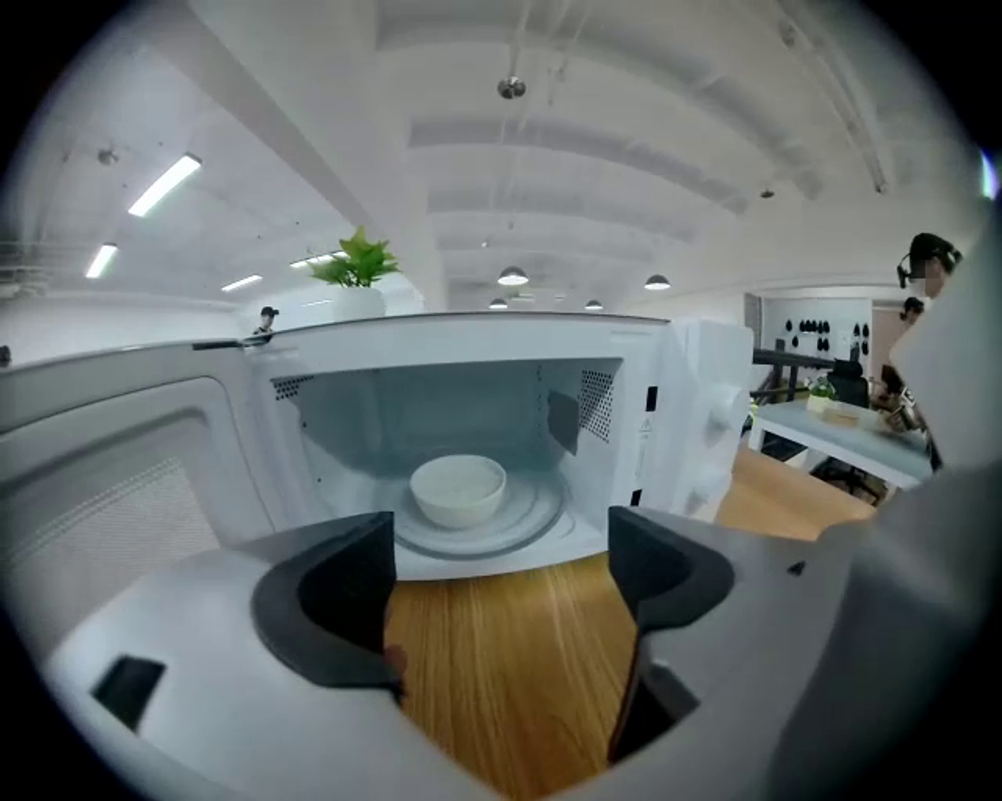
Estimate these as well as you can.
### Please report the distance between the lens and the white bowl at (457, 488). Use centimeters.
about 23.3 centimeters

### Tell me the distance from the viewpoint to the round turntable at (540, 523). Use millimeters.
about 234 millimeters

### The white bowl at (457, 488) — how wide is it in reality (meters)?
about 0.096 meters

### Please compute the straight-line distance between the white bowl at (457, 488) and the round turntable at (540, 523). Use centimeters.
about 9.6 centimeters

